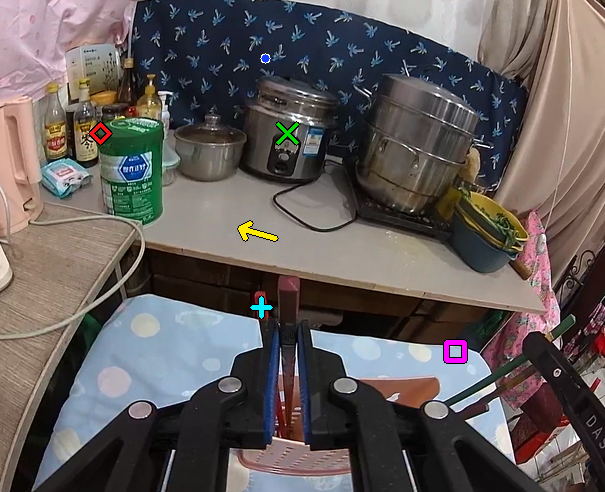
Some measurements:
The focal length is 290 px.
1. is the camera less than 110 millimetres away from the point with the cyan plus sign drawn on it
no
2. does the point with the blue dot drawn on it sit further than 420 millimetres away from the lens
yes
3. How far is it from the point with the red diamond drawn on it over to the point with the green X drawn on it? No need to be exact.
431 millimetres
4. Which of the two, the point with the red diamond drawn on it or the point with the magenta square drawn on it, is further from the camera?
the point with the magenta square drawn on it
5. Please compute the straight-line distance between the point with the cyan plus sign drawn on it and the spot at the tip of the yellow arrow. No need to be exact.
388 millimetres
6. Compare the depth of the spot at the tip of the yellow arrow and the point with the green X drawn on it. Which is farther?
the point with the green X drawn on it
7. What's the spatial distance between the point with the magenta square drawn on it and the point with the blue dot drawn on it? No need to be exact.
949 millimetres
